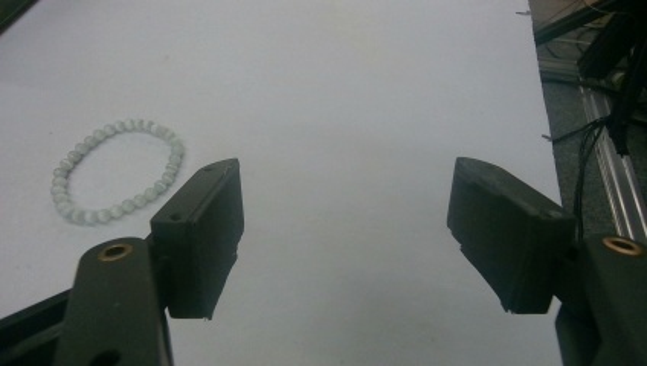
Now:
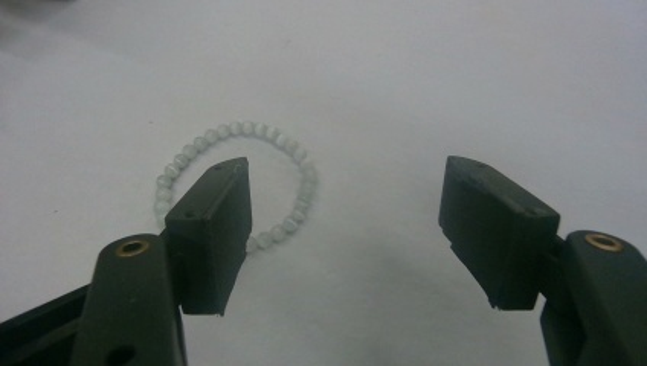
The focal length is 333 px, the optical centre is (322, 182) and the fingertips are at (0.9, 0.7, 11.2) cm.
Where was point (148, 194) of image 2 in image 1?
[46, 183]
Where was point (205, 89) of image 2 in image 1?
[95, 101]
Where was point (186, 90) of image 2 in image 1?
[80, 104]
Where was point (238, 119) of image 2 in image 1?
[121, 119]
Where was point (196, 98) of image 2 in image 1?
[87, 109]
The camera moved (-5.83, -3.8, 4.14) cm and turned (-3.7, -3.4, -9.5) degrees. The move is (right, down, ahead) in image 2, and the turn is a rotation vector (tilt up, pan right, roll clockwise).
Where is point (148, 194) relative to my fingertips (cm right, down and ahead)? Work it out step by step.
Match in image 1: (46, 183)
Lens distortion: small
Without the rotation = (46, 183) rotated by (3.7, 3.4, 9.5) degrees = (81, 120)
Shift in y = 120 - 194 = -74 px
Pixels from centre = 120 - 182 = -62 px
Depth = (focal length * move down - pixels from centre * move ahead) / shift = (333 * (-3.8) - (-62) * 4.14) / (-74) = (-1265.4 - (-256.68)) / (-74) = -1008.72 / (-74) = 13.6 cm
Right of the camera = (x - centre x) * depth / focal length = (148 - 322) * 13.6 / 333 = -7.1 cm
Down from the camera = (y - centre y) * depth / focal length = (194 - 182) * 13.6 / 333 = 0.5 cm
From the fingertips = (right, down, depth) - fingertips = (-7.1, 0.5, 13.6) - (0.9, 0.7, 11.2) = (-8.0, -0.2, 2.4) cm
Is that point where the fingertips would close? no
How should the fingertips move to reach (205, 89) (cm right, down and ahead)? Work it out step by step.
Match in image 1: (95, 101)
Lens distortion: small
Without the rotation = (95, 101) rotated by (3.7, 3.4, 9.5) degrees = (136, 47)
Shift in x = 136 - 205 = -69 px
Pixels from centre = 136 - 322 = -186 px
Depth = (focal length * move right - pixels from centre * move ahead) / shift = (333 * (-5.83) - (-186) * 4.14) / (-69) = (-1941.39 - (-770.04)) / (-69) = -1171.35 / (-69) = 17.0 cm
Right of the camera = (x - centre x) * depth / focal length = (205 - 322) * 17.0 / 333 = -6.0 cm
Down from the camera = (y - centre y) * depth / focal length = (89 - 182) * 17.0 / 333 = -4.7 cm
From the fingertips = (right, down, depth) - fingertips = (-6.0, -4.7, 17.0) - (0.9, 0.7, 11.2) = (-6.9, -5.4, 5.8) cm
Is that point where the fingertips would close? no
